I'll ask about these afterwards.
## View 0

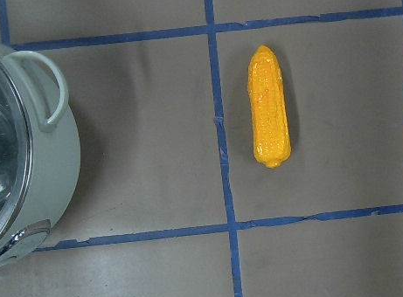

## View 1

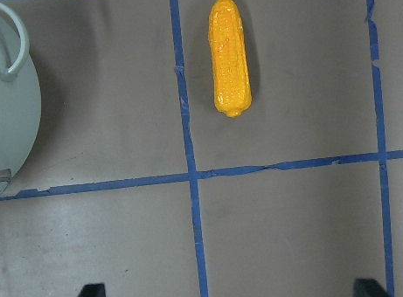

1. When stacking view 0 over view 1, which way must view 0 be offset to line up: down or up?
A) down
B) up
B)
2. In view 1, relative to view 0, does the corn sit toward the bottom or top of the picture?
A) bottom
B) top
B)
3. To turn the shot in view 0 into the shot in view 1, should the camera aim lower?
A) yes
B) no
A)
